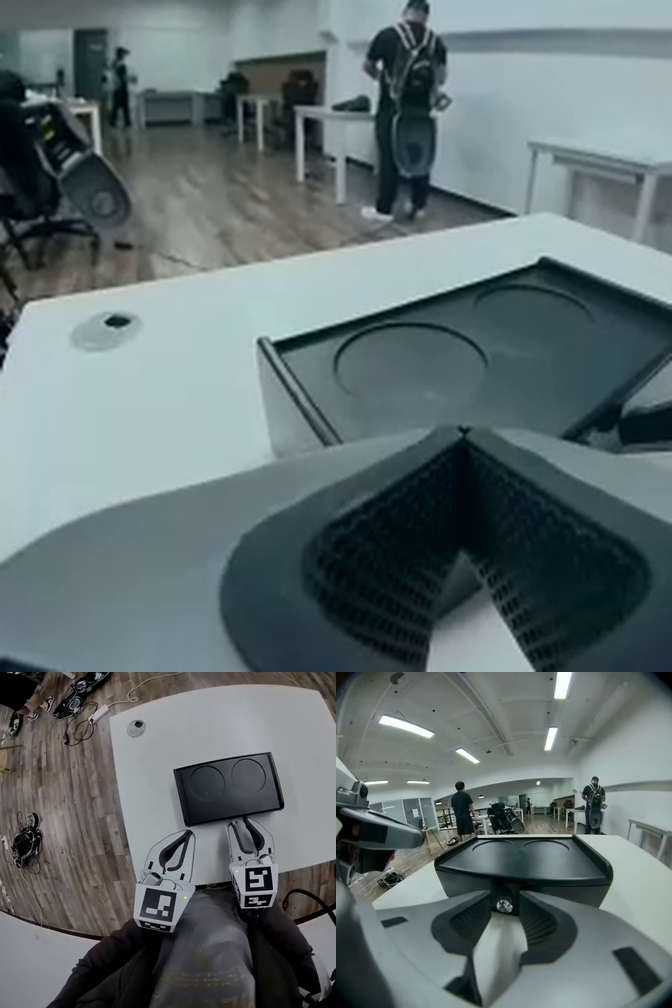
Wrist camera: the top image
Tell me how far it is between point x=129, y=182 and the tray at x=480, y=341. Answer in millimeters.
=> 4359 millimeters
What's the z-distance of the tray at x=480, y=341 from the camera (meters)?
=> 0.244 meters
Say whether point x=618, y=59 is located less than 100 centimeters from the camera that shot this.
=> No
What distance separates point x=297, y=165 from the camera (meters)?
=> 4.519 meters
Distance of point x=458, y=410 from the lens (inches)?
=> 7.7 inches
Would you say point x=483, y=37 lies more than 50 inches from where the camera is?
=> Yes
